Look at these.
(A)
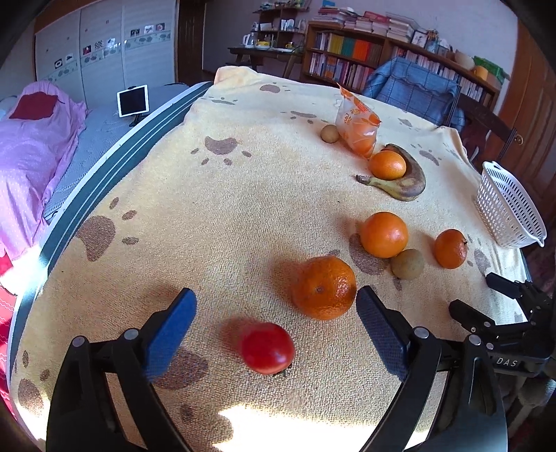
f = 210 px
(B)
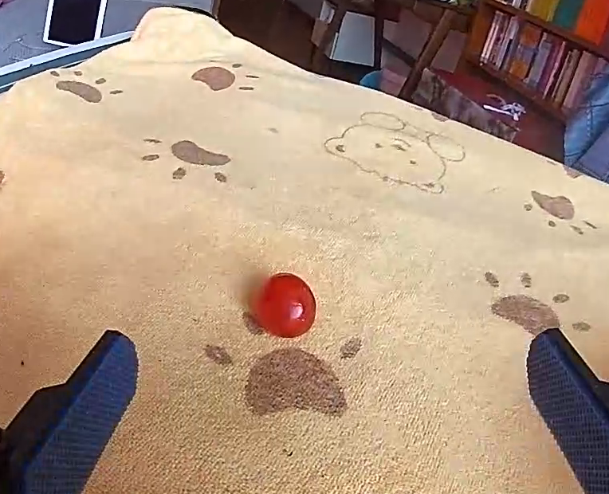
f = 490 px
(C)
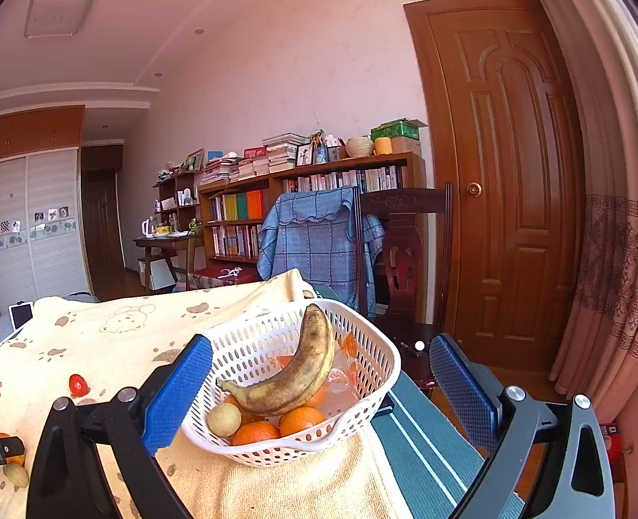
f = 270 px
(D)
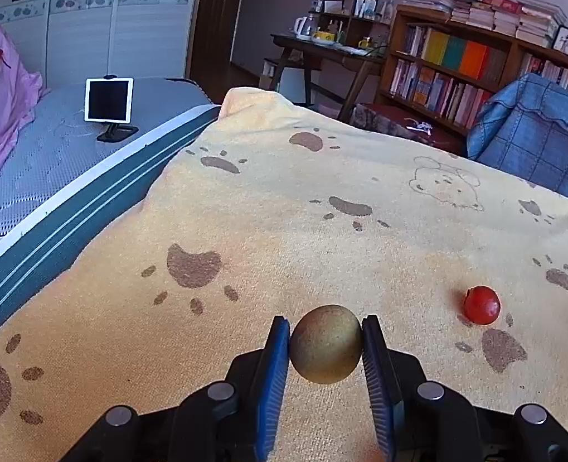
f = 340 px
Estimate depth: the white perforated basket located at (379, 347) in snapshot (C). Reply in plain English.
From the lens, the white perforated basket located at (379, 347) in snapshot (C) is about 207 millimetres away.
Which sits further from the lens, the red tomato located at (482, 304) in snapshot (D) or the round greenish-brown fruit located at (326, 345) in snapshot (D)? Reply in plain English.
Of the round greenish-brown fruit located at (326, 345) in snapshot (D) and the red tomato located at (482, 304) in snapshot (D), the one sitting further away is the red tomato.
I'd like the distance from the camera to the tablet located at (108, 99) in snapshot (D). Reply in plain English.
The distance between the camera and the tablet located at (108, 99) in snapshot (D) comes out to 1118 millimetres.
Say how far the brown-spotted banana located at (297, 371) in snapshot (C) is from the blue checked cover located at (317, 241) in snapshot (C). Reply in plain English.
The brown-spotted banana located at (297, 371) in snapshot (C) and the blue checked cover located at (317, 241) in snapshot (C) sit about 1067 millimetres from each other.
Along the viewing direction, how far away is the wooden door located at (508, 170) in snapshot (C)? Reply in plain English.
Along the camera's viewing axis, the wooden door located at (508, 170) in snapshot (C) is 1022 millimetres out.
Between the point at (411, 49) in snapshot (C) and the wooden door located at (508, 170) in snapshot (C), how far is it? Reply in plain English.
As the crow flies, the wooden door located at (508, 170) in snapshot (C) to the point at (411, 49) in snapshot (C) is 840 millimetres.
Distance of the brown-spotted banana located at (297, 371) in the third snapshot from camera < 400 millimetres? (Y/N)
Y
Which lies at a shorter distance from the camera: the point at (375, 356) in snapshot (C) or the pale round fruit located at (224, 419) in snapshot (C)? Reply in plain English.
Checking the point at (375, 356) in snapshot (C) against the pale round fruit located at (224, 419) in snapshot (C), the one with less depth is the pale round fruit located at (224, 419) in snapshot (C).
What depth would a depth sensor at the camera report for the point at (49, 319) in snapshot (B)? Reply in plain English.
The point at (49, 319) in snapshot (B) sits 207 millimetres from the camera.
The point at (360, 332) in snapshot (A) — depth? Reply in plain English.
The point at (360, 332) in snapshot (A) has a depth from the camera of 126 millimetres.
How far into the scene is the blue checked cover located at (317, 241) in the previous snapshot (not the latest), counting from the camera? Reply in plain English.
From where the picture was taken, the blue checked cover located at (317, 241) in the previous snapshot (not the latest) is about 1244 millimetres away.
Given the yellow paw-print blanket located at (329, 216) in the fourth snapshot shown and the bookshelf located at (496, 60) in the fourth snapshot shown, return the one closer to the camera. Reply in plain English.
Of the yellow paw-print blanket located at (329, 216) in the fourth snapshot shown and the bookshelf located at (496, 60) in the fourth snapshot shown, the one in front from the camera's view is the yellow paw-print blanket.
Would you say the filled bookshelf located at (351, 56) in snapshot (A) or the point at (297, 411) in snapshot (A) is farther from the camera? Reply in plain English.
For the filled bookshelf located at (351, 56) in snapshot (A) versus the point at (297, 411) in snapshot (A), the deeper object is the filled bookshelf located at (351, 56) in snapshot (A).
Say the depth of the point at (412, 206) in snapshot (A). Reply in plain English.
The estimated depth of the point at (412, 206) in snapshot (A) from the camera is 218 millimetres.
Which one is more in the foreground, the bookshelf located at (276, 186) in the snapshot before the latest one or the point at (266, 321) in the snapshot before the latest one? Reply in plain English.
Looking at the bookshelf located at (276, 186) in the snapshot before the latest one and the point at (266, 321) in the snapshot before the latest one, what sits nearer the lens is the point at (266, 321) in the snapshot before the latest one.
